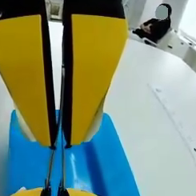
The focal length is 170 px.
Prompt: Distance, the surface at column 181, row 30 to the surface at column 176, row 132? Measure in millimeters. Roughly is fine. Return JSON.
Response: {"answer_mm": 4613}

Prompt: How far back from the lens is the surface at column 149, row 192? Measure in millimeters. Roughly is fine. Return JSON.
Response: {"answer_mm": 207}

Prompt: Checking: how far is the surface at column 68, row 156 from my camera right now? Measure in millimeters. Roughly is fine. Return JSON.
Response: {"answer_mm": 205}

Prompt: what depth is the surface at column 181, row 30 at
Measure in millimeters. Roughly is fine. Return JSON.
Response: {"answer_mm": 3936}

